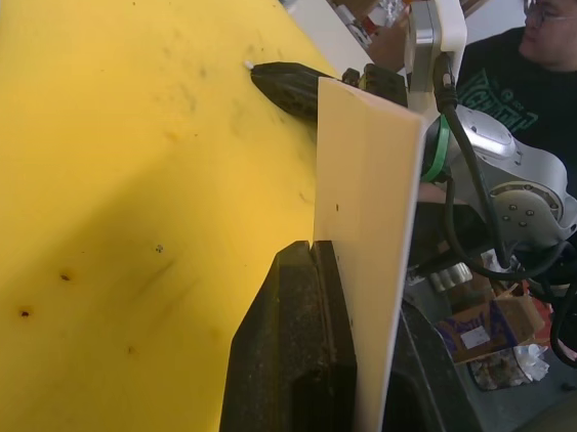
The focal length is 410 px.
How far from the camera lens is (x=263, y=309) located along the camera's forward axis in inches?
2.69

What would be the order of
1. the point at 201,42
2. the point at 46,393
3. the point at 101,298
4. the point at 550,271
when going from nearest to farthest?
1. the point at 46,393
2. the point at 101,298
3. the point at 201,42
4. the point at 550,271

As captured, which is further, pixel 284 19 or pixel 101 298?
pixel 284 19

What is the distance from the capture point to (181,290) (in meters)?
0.15

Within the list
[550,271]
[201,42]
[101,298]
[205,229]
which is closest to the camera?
[101,298]

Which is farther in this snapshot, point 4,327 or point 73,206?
point 73,206

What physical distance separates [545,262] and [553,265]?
0.076ft

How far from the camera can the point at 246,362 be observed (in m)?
0.06

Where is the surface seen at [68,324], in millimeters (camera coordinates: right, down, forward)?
(-64, 31, 116)

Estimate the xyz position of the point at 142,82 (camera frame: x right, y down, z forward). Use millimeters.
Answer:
(-69, -64, 192)

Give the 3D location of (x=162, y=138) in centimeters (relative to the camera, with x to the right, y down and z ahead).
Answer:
(-5.7, -3.5, 18.3)

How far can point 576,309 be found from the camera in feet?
1.05

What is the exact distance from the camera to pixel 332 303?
2.60 inches

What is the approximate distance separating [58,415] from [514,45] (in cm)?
105.7

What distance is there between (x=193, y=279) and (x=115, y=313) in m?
0.04

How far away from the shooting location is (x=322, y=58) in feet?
1.28

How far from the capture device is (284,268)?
0.08 meters

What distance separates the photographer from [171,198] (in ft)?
0.56

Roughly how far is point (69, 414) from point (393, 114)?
0.11m

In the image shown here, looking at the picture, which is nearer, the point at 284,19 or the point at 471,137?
the point at 471,137

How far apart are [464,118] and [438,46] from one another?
56 millimetres

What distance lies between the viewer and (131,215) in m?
0.15

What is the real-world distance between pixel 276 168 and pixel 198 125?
5.3 centimetres
